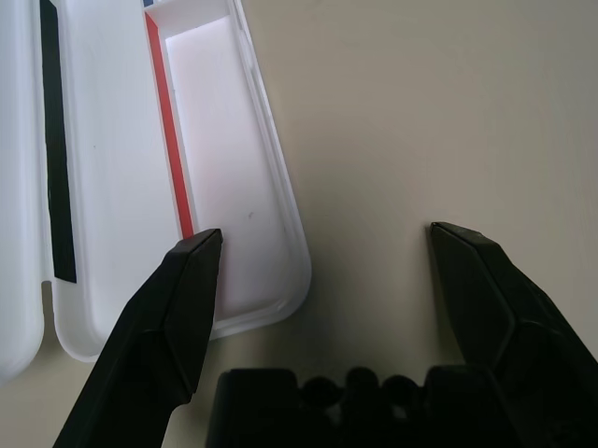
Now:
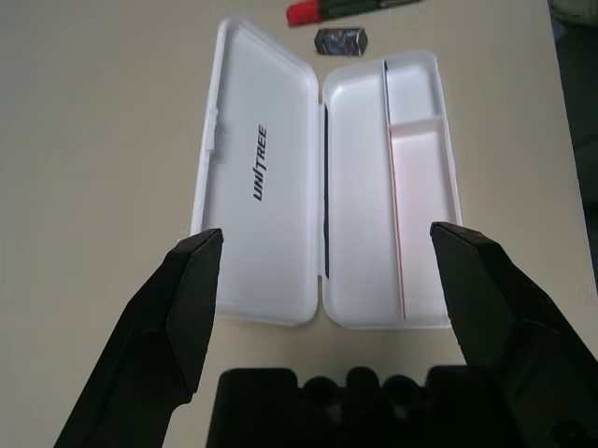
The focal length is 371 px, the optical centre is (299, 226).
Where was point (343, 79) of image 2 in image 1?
out of view
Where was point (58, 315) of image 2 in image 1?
out of view
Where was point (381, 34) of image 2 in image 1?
out of view
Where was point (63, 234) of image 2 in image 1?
out of view
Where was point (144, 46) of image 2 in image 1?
out of view
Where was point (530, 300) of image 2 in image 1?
on the gripper
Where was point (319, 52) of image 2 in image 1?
out of view
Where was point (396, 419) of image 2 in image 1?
on the gripper
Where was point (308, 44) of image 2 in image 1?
out of view
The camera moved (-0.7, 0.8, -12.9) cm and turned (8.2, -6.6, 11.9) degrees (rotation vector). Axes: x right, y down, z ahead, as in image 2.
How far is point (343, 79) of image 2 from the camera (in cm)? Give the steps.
Match in image 1: out of view, so can't triangulate
Estimated depth ~ 29.2 cm
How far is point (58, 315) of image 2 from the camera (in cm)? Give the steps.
Match in image 1: out of view, so can't triangulate
Estimated depth ~ 30.5 cm
